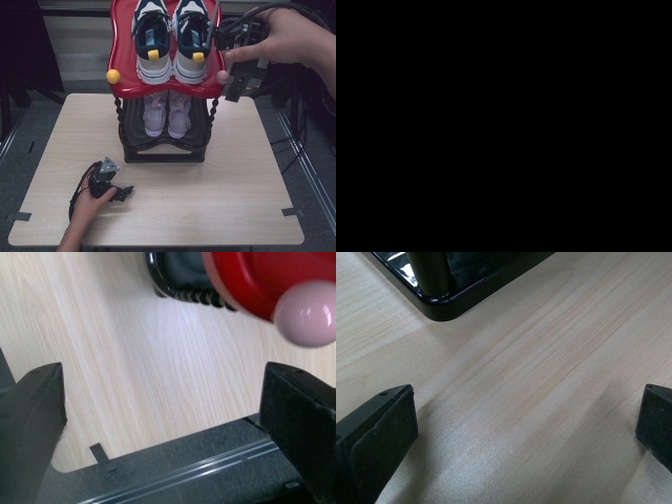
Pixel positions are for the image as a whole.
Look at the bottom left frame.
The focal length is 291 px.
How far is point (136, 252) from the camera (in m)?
0.436
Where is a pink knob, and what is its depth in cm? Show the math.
Pixel: (313, 313)
Endpoints: (313, 280), (313, 347)
Size in the image = 347 − 280 = 67 px
Physical size ≈ 3.1 cm
Depth = focal length × physical size ÷ size in the image = 291 × 3.1 ÷ 67 = 13.5 cm
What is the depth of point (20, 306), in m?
0.442
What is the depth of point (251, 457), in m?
1.325
